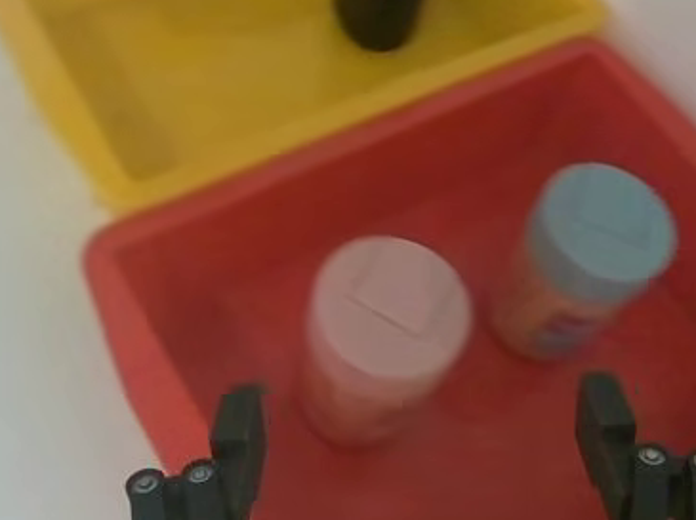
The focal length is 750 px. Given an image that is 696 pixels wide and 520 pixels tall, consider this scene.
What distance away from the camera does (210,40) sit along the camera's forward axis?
0.379 m

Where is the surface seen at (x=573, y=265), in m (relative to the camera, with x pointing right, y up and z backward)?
(0.077, -0.002, -0.252)

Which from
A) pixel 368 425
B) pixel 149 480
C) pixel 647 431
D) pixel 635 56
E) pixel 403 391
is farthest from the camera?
pixel 635 56

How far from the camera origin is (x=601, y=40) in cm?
32.5

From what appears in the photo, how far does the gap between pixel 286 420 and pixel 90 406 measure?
0.243ft

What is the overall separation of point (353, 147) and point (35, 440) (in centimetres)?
16.0

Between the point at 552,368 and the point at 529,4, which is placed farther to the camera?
the point at 529,4

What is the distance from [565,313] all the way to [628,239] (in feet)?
0.123

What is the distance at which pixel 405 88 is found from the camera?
0.294 m

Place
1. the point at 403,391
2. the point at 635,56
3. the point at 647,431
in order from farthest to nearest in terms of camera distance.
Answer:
the point at 635,56 → the point at 647,431 → the point at 403,391

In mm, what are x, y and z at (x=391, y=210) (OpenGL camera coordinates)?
(20, 22, -335)

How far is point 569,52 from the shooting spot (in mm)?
318

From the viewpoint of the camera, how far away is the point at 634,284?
253 mm

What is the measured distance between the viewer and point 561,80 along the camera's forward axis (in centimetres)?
32.5

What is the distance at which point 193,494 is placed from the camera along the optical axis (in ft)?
0.477

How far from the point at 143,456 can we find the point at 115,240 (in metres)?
0.089

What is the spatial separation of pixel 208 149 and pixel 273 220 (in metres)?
0.083

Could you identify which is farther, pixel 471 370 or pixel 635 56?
pixel 635 56

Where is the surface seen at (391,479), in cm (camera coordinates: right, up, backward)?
(1.7, -8.4, -28.8)

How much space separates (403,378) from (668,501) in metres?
0.096

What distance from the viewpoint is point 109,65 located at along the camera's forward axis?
36.4cm

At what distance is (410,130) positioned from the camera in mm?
289
